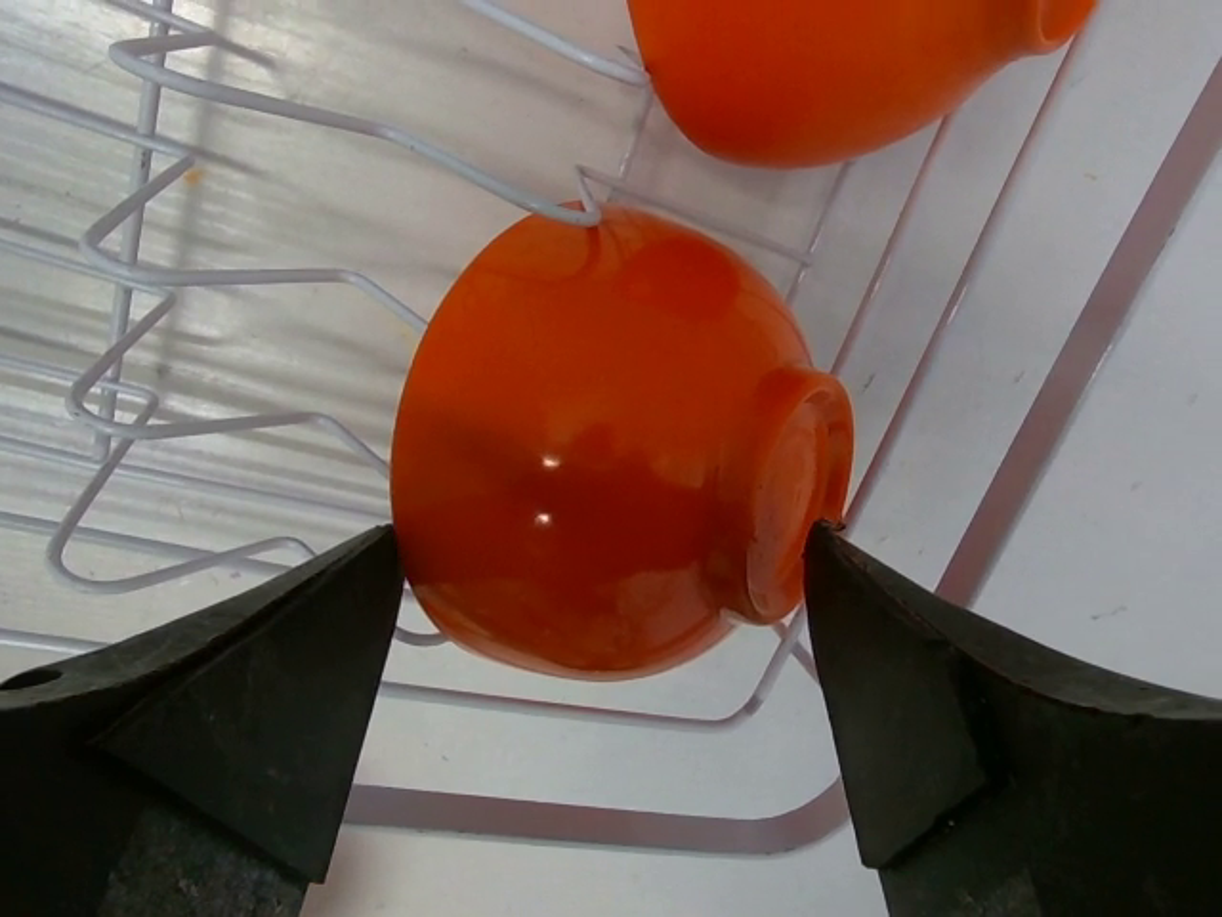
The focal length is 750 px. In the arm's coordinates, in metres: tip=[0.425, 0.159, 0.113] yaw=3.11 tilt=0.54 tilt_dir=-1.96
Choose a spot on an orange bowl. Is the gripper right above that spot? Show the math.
Orange bowl: at (621, 449)
Going straight down, the gripper lands at: (599, 547)
Error right in the picture ≈ 0.002 m
Error up in the picture ≈ 0.025 m
Picture right, in the arm's axes = (cos(yaw), sin(yaw)) = (cos(3.11), sin(3.11)) = (-1.000, 0.032)
Picture up, in the arm's axes = (-sin(yaw), cos(yaw)) = (-0.032, -1.000)
Move = error right × picture right + error up × picture up = 0.002 × (-1.000, 0.032) + 0.025 × (-0.032, -1.000) = (-0.003, -0.025) m
Goal = tip + move = (0.425, 0.159) + (-0.003, -0.025) = (0.422, 0.134) m
Length of the move = √((-0.003)² + (-0.025)²) = 0.025 m
Lined up (within 0.02 m)? 0.025 ≥ 0.02, so no
